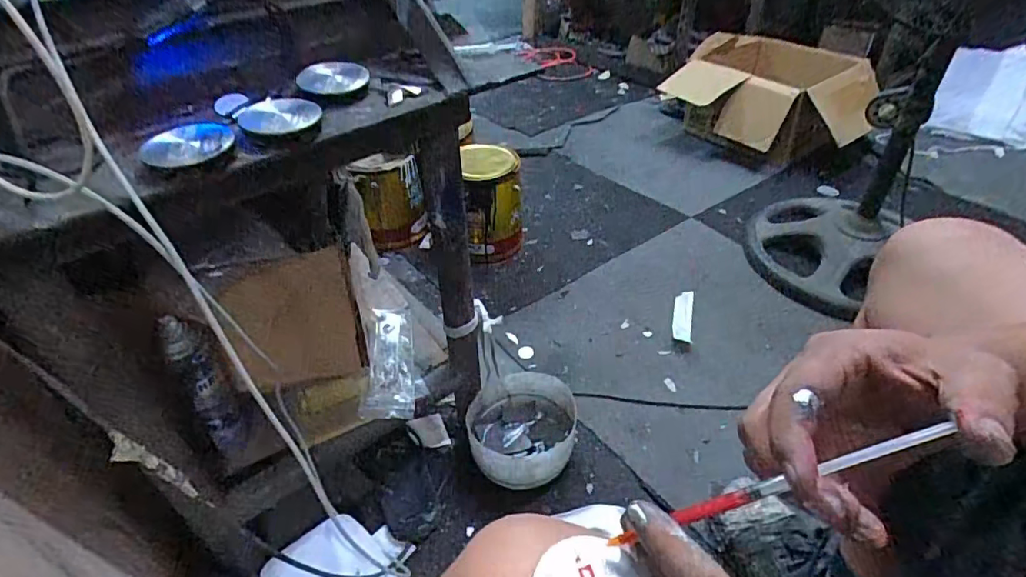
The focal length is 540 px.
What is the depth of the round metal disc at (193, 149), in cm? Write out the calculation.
Endpoints: (139, 156), (235, 135)
Actual size: about 6.5 cm
Size in pixels = sqrt((235 - 139)^2 + (156 - 135)^2) = 98 px
Depth = focal length * actual size / size in pixels = 540 * 6.5 / 98 = 35.8 cm
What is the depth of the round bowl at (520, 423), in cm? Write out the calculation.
Endpoints: (520, 371), (520, 490)
Actual size: about 17.3 cm
Size in pixels = 490 - 371 = 119 px
Depth = focal length * actual size / size in pixels = 540 * 17.3 / 119 = 78.5 cm
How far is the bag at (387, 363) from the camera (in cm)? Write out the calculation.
Endpoints: (401, 309), (385, 419)
Actual size: about 15.5 cm
Size in pixels = sqrt((401 - 385)^2 + (419 - 309)^2) = 111 px
Depth = focal length * actual size / size in pixels = 540 * 15.5 / 111 = 75.4 cm
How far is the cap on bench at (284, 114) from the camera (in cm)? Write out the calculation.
Endpoints: (235, 117), (322, 117)
Actual size: about 6.2 cm
Size in pixels = 322 - 235 = 87 px
Depth = focal length * actual size / size in pixels = 540 * 6.2 / 87 = 38.5 cm
